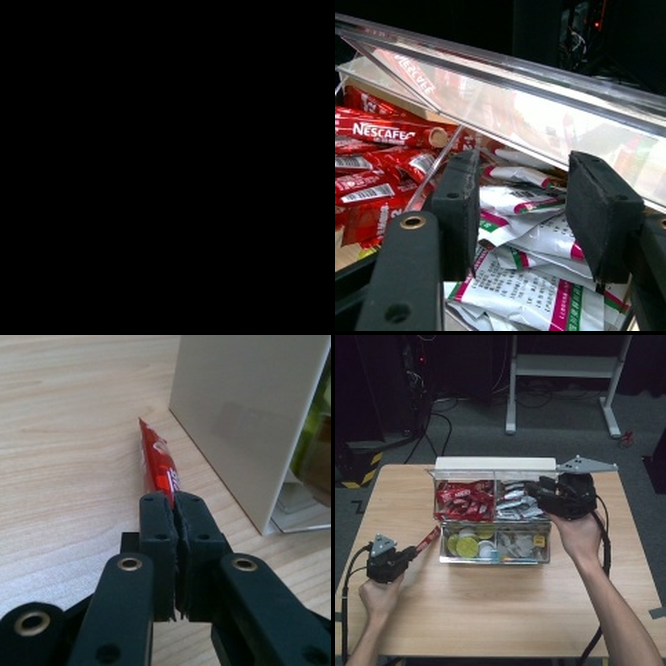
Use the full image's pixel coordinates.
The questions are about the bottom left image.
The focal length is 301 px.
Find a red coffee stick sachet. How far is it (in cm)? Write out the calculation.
Location: (158, 462)
Edges: (142, 465), (172, 462)
Apparent span = sqrt((172 - 142)**2 + (465 - 462)**2) = 30 px
Real span ~ 1.7 cm
Depth = focal length * real span / apparent span = 301 * 1.7 / 30 = 17.1 cm
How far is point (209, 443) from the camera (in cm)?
19.6
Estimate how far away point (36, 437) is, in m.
0.204
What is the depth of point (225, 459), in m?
0.185
